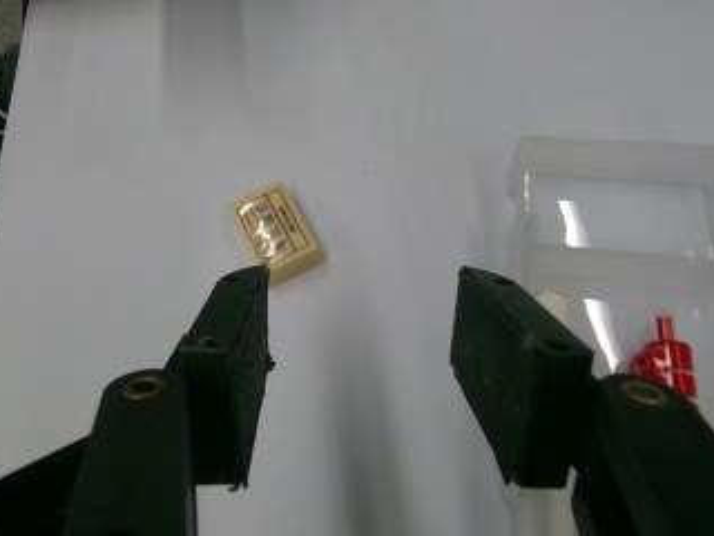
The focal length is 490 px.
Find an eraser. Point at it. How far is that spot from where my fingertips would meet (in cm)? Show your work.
Where the fingertips would meet: pixel (352, 296), depth ≈ 11.2 cm
Eraser: pixel (277, 233), depth ≈ 17.3 cm
Ahead = object depth - fingertip depth = 17.3 - 11.2 = 6.1 cm
Right of the fingertips ≈ -2.2 cm
Down from the fingertips ≈ -1.9 cm
Total distance = sqrt(ahead^2 + right^2 + down^2) = sqrt(6.1^2 + (-2.2)^2 + (-1.9)^2) = 6.8 cm
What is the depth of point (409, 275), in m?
0.174
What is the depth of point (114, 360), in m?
0.175
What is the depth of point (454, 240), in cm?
17.8
